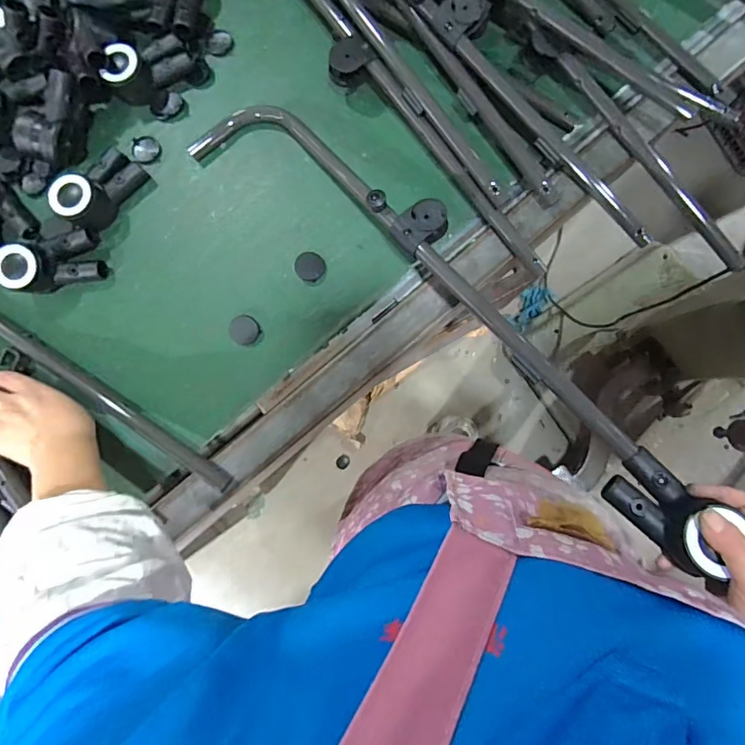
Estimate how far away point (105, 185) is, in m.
0.543
